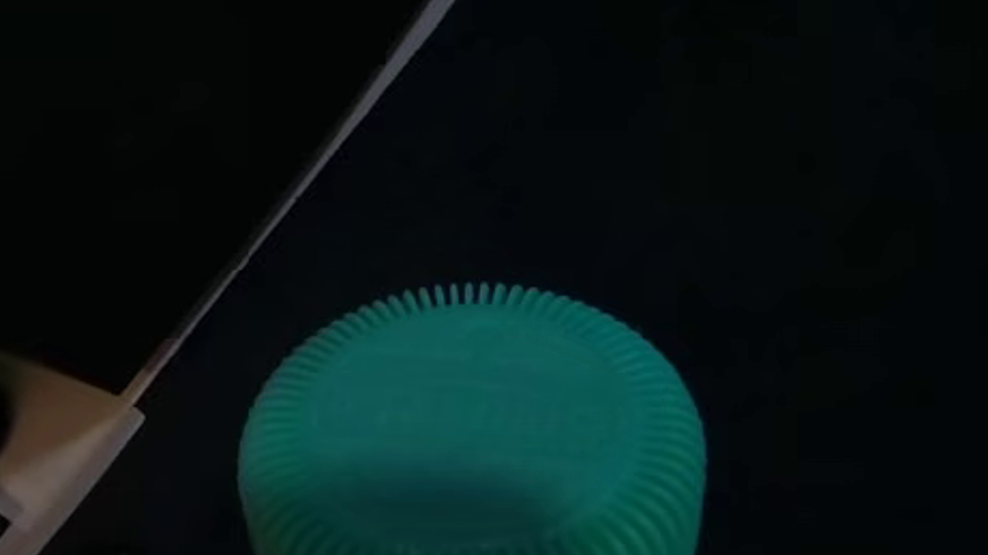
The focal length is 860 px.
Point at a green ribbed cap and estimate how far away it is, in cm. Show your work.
Position in the image: (474, 459)
Opposite edges: (245, 513), (699, 513)
Size in pixels = 699 - 245 = 454 px
Real size ≈ 3.6 cm
Depth = focal length * real size / size in pixels = 860 * 3.6 / 454 = 6.8 cm
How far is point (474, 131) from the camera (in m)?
0.627
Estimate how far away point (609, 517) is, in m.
0.062
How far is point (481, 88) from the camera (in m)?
0.632
